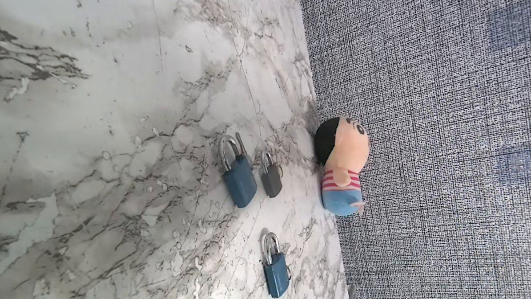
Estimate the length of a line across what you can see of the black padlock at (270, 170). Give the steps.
True size ≈ 5.6 cm
Edges: (270, 152), (271, 197)
Apparent size = √((271 − 270)² + (197 − 152)²) = 45 px
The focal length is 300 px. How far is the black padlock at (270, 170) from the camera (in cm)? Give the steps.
Depth = focal length × true size / apparent size = 300 × 5.6 / 45 = 37.3 cm
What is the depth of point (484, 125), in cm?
57.8
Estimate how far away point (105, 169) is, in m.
0.17
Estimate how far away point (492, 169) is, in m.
0.58
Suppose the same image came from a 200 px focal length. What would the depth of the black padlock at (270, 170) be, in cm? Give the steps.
Depth = focal length × true size / apparent size = 200 × 5.6 / 45 = 24.9 cm
